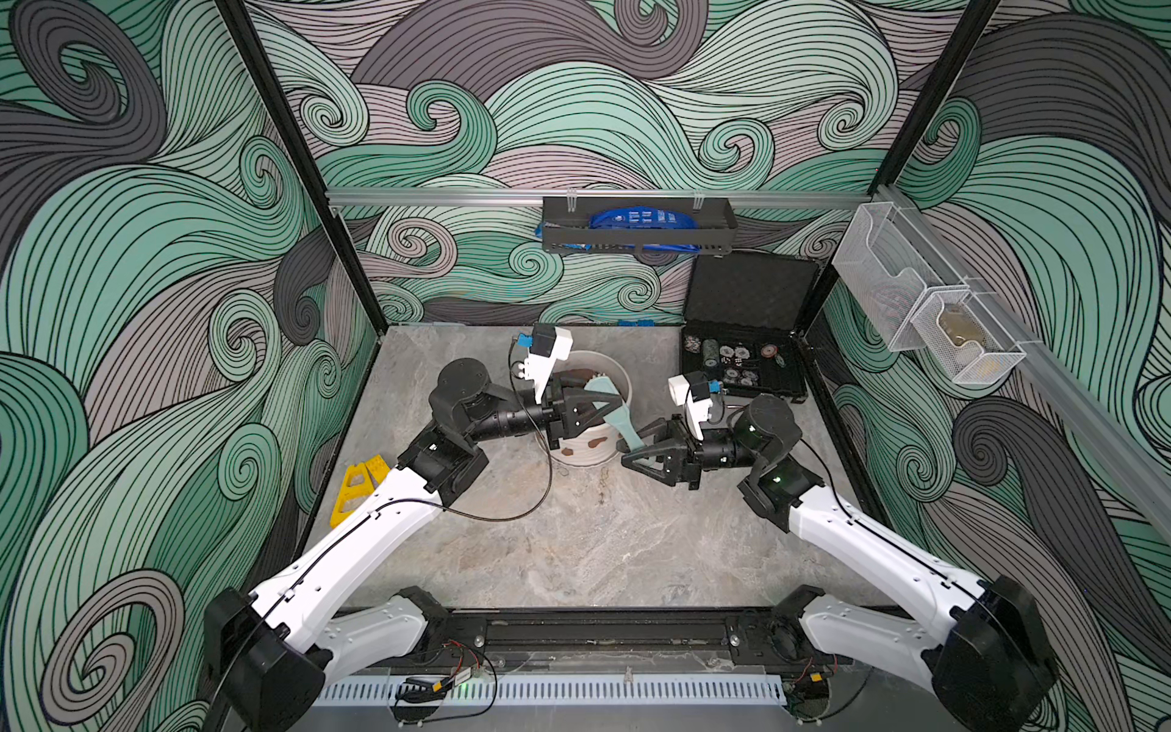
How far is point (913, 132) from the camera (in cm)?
85.3
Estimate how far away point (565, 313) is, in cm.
124.3
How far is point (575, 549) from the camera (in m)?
0.850
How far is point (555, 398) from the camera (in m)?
0.537
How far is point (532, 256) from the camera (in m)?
1.115
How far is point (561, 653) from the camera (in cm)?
73.8
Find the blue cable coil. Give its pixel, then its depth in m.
(627, 217), 0.943 m
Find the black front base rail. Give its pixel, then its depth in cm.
(469, 629), 76.0 cm
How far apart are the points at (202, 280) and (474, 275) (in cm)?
57.9
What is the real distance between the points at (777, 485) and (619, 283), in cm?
72.8
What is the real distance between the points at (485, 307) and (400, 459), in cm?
75.6
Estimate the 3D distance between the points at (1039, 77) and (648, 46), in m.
0.596
